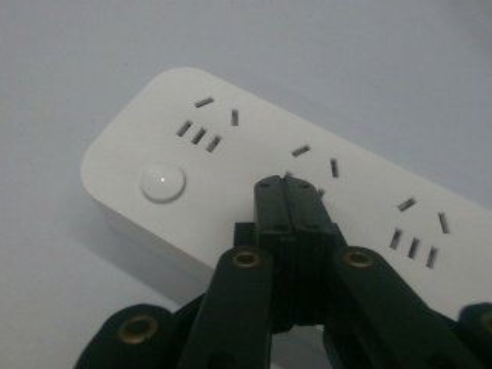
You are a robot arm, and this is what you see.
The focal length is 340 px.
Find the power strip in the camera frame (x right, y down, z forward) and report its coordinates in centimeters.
(-0.1, -1.1, 12.2)
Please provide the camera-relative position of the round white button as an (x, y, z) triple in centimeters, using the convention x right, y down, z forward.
(-2.7, 0.0, 11.3)
